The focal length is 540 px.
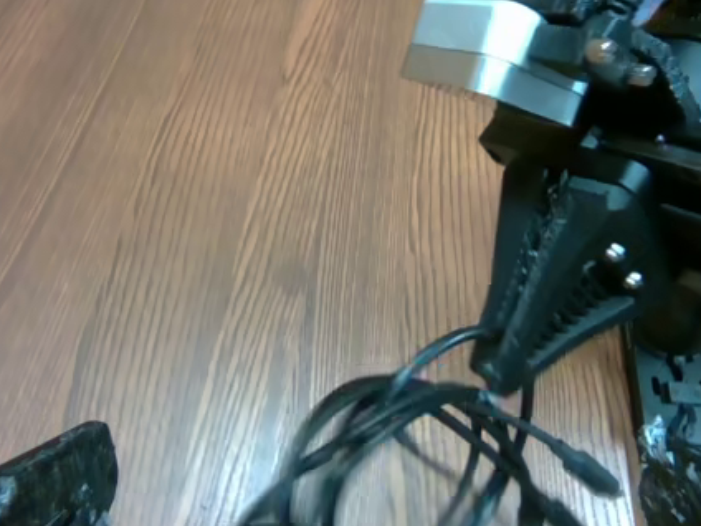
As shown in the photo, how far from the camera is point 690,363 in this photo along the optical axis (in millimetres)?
435

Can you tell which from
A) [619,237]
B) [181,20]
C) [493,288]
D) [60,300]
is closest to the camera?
[619,237]

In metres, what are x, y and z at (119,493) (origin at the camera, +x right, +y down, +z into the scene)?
(-0.180, 0.181, 0.430)

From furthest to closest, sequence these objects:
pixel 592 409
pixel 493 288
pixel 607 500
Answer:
pixel 592 409 > pixel 607 500 > pixel 493 288

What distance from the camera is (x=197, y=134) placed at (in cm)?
61.2

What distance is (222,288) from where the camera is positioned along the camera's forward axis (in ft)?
1.69

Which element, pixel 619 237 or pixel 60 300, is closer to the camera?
pixel 619 237

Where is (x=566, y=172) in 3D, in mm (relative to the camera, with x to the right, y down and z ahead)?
(74, -31, 180)

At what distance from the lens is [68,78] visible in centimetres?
66.1

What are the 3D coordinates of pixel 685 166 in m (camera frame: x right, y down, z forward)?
(0.101, -0.029, 0.155)

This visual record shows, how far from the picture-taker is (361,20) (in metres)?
0.70

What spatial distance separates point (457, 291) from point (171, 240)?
28.5cm

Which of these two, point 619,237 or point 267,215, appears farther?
point 267,215

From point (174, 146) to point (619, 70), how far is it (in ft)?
1.76

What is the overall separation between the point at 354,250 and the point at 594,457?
11.12 inches

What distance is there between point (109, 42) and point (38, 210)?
258 millimetres

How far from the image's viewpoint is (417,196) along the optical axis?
56.3 centimetres

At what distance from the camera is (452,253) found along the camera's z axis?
20.79 inches

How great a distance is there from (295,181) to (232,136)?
0.10 meters

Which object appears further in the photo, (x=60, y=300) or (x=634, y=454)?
(x=60, y=300)

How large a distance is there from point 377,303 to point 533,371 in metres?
0.32

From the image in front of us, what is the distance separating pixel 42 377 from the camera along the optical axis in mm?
479

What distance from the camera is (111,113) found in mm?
632
